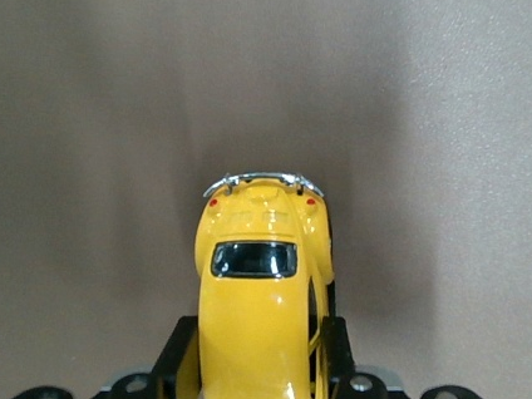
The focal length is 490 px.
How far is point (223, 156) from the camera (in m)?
0.171
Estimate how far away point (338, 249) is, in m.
0.170
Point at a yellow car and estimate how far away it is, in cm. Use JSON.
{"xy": [264, 245], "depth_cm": 14.2}
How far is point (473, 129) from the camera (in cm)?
15.9
